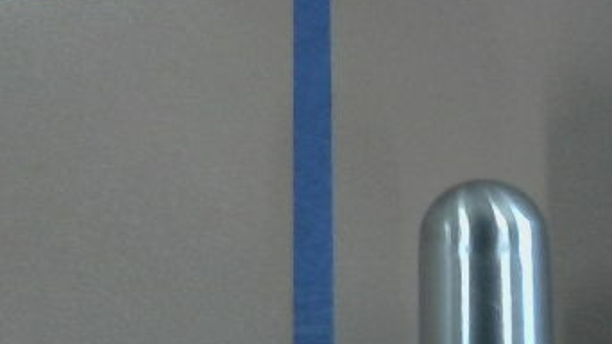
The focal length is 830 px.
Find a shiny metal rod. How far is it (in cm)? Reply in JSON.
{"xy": [487, 330], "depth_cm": 14.4}
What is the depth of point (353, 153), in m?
0.21
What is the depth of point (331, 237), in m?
0.20
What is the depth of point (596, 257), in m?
0.20
